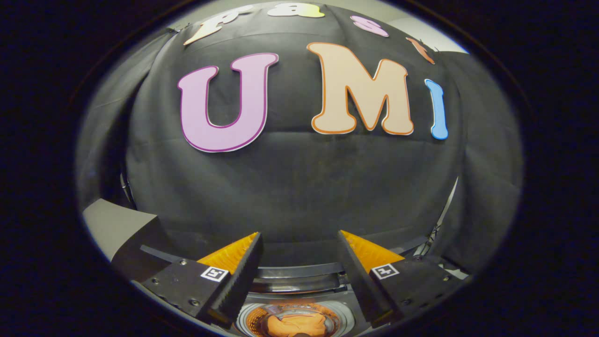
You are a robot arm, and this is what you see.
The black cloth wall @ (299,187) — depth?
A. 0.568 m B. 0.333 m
B. 0.333 m
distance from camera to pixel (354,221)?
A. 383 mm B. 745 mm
A. 383 mm
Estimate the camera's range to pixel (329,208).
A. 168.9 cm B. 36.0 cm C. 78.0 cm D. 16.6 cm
B. 36.0 cm
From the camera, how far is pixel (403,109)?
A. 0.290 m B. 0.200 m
A. 0.290 m
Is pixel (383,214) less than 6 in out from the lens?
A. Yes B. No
B. No
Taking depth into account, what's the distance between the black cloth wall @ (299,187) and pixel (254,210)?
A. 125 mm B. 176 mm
A. 125 mm
